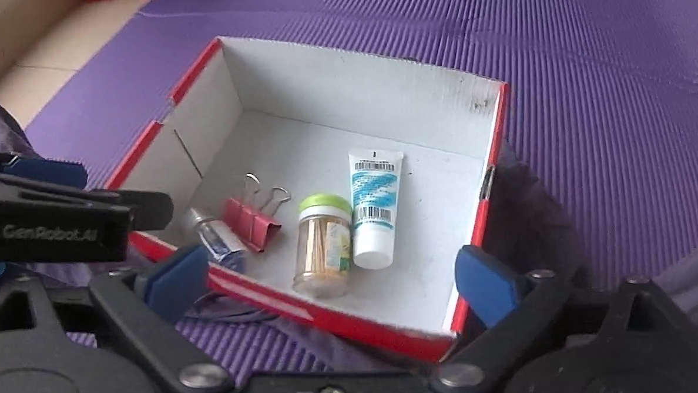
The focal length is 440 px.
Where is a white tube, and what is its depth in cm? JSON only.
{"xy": [373, 210], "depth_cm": 36.3}
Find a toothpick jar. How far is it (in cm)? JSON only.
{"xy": [322, 243], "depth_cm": 33.9}
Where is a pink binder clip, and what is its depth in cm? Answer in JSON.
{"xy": [252, 223], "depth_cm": 37.6}
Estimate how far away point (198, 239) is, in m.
0.349
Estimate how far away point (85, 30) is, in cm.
77.9
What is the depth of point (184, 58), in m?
0.627
